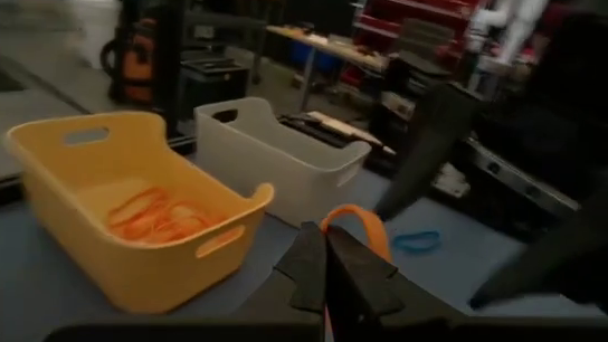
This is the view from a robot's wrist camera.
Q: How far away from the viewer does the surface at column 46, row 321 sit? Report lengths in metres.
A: 0.236 metres
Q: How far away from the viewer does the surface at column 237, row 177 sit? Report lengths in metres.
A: 0.428 metres
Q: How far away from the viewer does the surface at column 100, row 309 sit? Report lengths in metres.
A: 0.255 metres
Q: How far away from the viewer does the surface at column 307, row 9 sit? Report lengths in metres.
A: 3.585 metres
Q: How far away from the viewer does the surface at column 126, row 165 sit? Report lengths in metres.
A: 0.393 metres
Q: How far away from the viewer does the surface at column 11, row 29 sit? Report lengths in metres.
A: 3.825 metres
